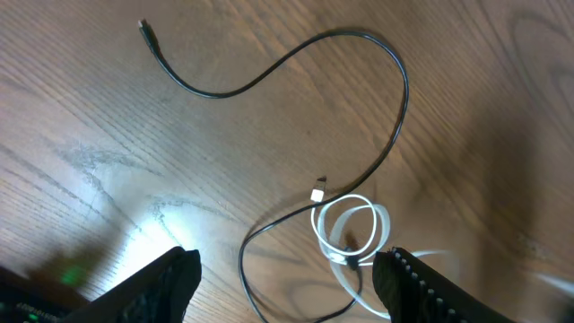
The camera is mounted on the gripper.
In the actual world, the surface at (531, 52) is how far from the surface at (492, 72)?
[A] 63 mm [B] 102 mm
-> A
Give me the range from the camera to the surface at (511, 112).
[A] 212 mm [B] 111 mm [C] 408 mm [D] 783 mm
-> C
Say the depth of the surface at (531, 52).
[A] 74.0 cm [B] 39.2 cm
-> B
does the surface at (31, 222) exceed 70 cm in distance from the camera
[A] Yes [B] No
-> B
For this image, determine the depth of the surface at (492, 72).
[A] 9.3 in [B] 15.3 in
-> B
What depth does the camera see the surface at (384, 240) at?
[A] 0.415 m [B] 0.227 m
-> A
